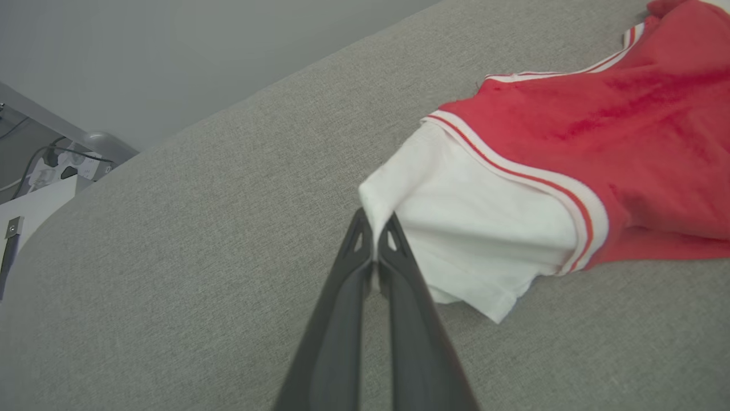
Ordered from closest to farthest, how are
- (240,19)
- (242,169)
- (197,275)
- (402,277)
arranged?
(402,277), (197,275), (242,169), (240,19)

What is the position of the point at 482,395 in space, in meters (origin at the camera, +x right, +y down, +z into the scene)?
(0.068, 0.114, 0.155)

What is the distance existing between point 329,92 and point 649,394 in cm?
31.0

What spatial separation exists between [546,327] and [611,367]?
41mm

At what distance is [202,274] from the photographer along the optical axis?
20.2cm

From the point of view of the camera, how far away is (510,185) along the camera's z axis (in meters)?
0.147

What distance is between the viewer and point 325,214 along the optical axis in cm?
20.6

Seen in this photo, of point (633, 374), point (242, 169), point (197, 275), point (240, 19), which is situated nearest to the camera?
point (633, 374)

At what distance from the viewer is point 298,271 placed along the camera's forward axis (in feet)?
0.632

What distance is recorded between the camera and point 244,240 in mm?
207

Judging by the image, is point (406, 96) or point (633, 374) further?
point (406, 96)

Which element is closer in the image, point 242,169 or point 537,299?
point 537,299

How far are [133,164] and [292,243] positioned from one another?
0.208m

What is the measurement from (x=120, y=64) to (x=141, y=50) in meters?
0.039

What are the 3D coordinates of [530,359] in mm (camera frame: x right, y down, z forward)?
(98, 96, 159)

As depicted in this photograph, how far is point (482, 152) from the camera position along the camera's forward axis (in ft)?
0.531

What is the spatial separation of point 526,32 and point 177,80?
48.8 cm

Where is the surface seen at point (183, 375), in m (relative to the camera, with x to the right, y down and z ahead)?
(-0.120, 0.119, 0.179)

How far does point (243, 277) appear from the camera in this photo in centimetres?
19.7

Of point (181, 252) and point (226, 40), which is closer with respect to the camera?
point (181, 252)

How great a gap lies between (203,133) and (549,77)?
0.302m

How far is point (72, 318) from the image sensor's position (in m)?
0.209

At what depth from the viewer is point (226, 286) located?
0.196 metres
